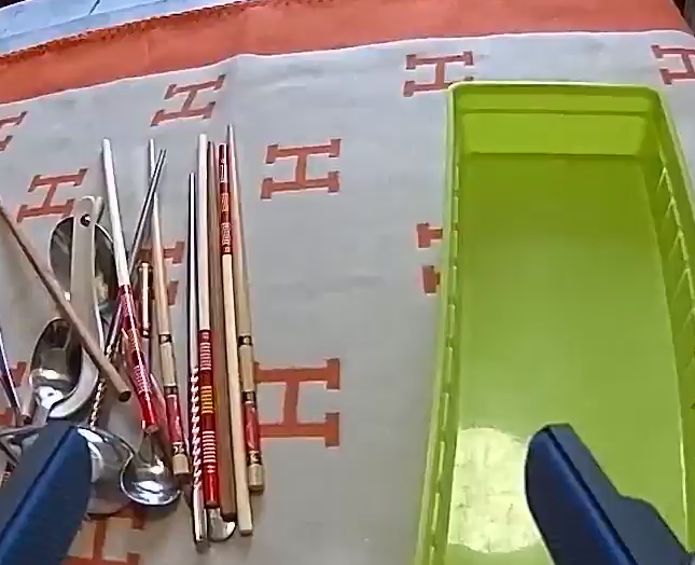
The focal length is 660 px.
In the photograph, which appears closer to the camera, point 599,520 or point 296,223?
point 599,520

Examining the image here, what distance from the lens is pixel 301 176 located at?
1.257 feet

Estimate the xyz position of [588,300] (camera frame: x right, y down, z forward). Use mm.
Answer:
(116, 9, 303)

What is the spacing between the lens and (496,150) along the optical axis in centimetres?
36.7

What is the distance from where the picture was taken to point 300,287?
1.104 ft

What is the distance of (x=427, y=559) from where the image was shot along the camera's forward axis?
217 mm

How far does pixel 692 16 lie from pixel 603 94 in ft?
2.88

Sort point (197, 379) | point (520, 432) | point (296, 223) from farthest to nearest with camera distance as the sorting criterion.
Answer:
point (296, 223) > point (197, 379) > point (520, 432)

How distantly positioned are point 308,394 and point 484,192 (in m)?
0.14

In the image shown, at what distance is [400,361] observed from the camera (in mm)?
303

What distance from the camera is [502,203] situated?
34.5 centimetres

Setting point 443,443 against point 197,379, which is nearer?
point 443,443

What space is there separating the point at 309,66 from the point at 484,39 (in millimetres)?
126

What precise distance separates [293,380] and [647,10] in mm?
379

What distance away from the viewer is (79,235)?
1.125ft

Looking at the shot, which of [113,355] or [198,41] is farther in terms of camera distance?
[198,41]

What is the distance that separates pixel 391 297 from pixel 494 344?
5.7cm

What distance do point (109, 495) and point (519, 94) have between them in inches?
11.40

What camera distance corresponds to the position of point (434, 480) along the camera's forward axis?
0.23 meters

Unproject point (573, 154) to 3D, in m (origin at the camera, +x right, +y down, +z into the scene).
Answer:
(0.130, -0.072, 0.358)

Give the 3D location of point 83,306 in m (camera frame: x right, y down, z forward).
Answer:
(-0.141, 0.014, 0.335)

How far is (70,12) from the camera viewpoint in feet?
1.90

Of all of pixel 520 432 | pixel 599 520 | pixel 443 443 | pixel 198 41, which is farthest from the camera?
pixel 198 41
